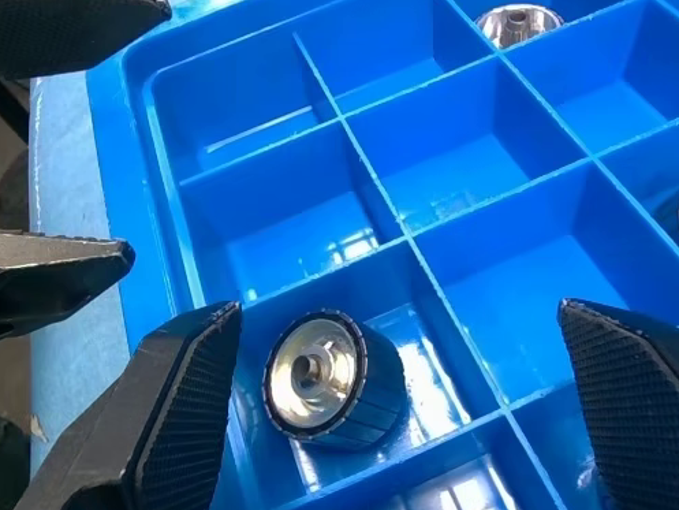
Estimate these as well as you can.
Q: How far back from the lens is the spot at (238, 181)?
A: 17.3 centimetres
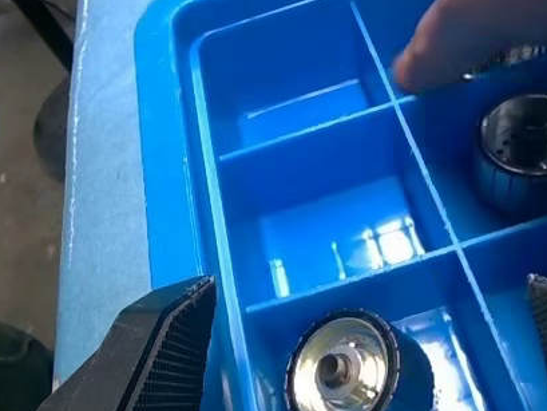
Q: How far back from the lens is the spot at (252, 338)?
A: 12.7 centimetres
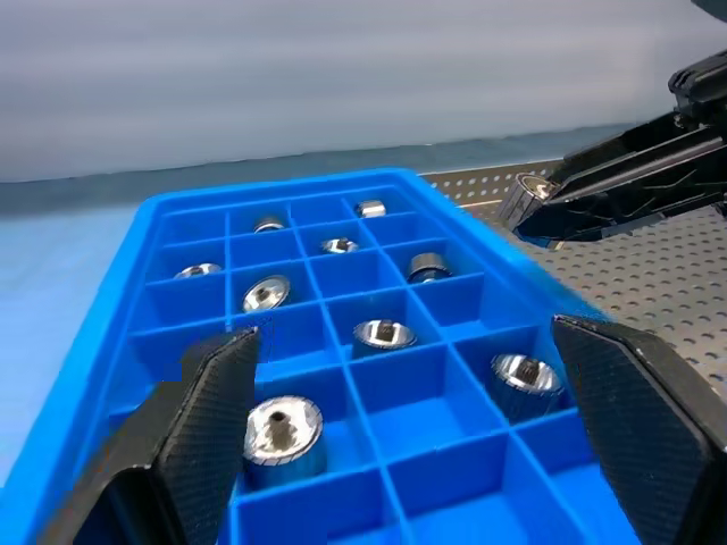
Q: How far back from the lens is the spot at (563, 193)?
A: 18.5 centimetres
